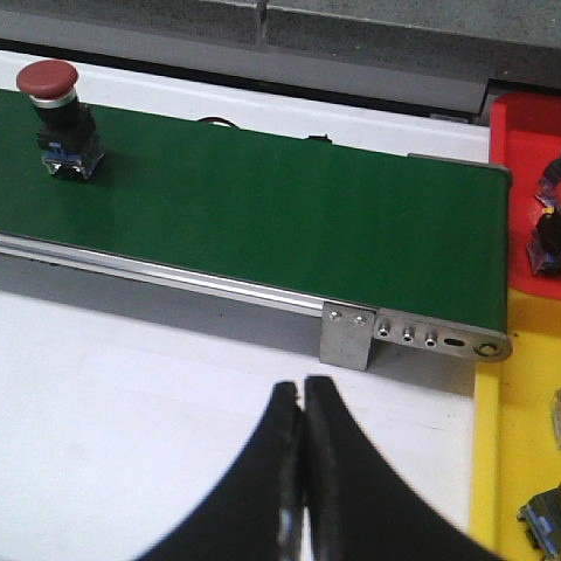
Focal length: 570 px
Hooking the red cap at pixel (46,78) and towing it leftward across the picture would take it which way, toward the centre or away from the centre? away from the centre
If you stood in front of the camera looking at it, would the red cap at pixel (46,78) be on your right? yes
